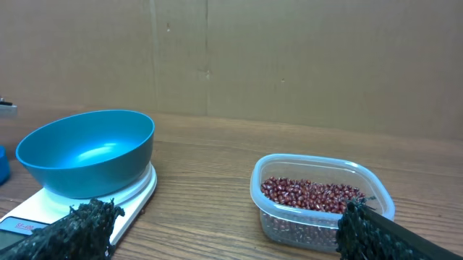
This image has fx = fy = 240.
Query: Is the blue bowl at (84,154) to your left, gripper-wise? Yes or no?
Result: Yes
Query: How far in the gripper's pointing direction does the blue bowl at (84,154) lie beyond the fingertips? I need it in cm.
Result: Still 25.1 centimeters.
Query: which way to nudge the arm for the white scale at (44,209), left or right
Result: Hmm, left.
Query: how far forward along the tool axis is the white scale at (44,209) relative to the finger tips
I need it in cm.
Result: 15.8 centimeters from the fingertips.
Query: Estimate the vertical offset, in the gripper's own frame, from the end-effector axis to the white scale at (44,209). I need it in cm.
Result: It's 15.0 centimeters down.
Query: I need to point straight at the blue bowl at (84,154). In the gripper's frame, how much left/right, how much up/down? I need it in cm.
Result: Go 23.6 centimeters left and 12.4 centimeters down.
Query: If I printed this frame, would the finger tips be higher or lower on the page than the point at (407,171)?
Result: In the frame, the finger tips appear lower than the point at (407,171).
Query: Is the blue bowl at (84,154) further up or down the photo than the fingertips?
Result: The blue bowl at (84,154) is further up in the photo.
